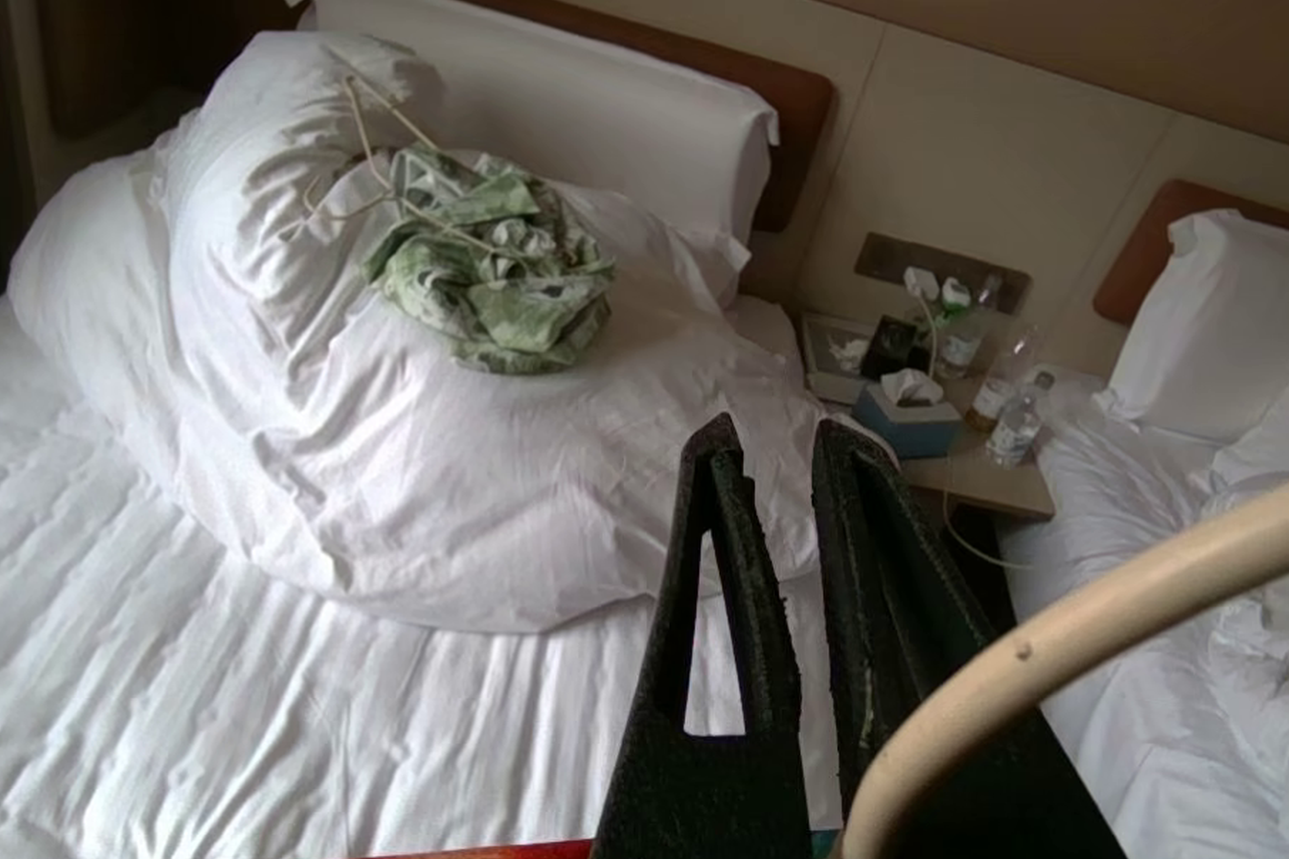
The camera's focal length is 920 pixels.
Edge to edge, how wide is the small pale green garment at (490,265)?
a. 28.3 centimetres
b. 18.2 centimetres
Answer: a
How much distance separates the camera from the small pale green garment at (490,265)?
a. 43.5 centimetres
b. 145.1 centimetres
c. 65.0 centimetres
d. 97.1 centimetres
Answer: d
